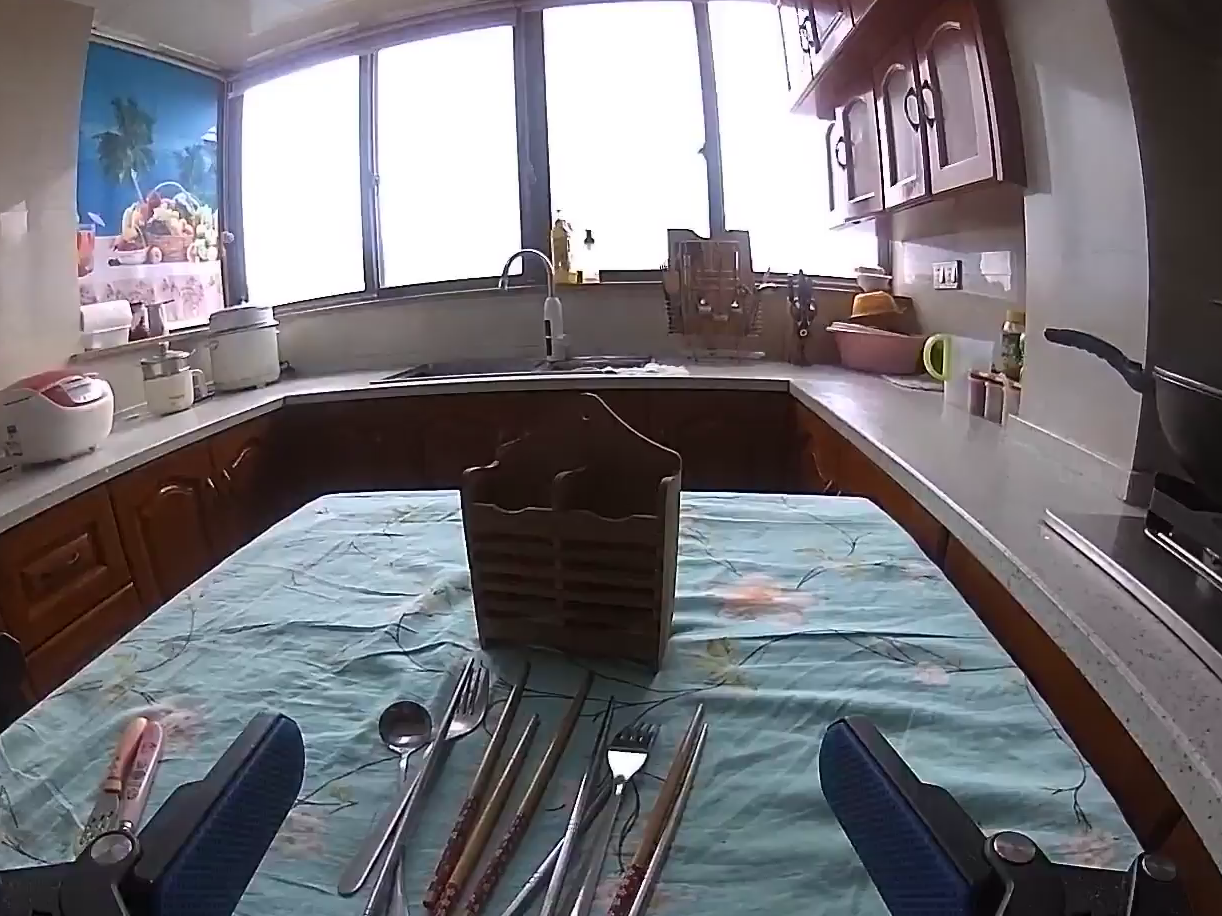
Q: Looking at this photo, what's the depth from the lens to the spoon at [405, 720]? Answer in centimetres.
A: approx. 37.5 cm
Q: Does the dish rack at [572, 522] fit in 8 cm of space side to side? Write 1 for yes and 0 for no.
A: 0
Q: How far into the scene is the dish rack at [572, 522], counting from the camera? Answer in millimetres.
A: approx. 413 mm
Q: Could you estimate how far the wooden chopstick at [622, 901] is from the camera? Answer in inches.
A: approx. 9.8 in
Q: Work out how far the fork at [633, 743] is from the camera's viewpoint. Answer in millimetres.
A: approx. 359 mm
